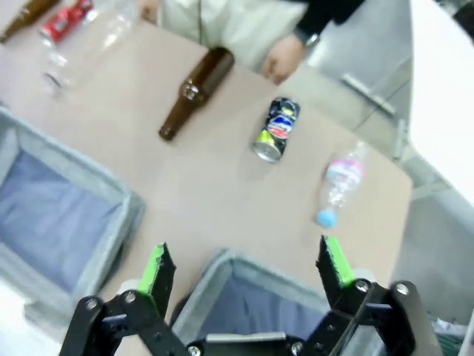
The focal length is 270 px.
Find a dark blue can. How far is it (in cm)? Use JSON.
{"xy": [275, 129], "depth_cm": 42.2}
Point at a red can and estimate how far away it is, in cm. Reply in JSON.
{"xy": [64, 19], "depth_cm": 38.6}
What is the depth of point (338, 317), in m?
0.078
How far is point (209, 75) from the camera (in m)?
0.413
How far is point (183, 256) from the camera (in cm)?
38.6
